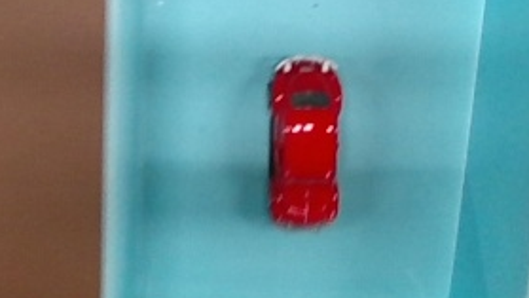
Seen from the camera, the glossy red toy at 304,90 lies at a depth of 452 mm.
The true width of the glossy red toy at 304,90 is 40 mm.
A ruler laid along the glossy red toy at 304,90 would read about 108 mm.
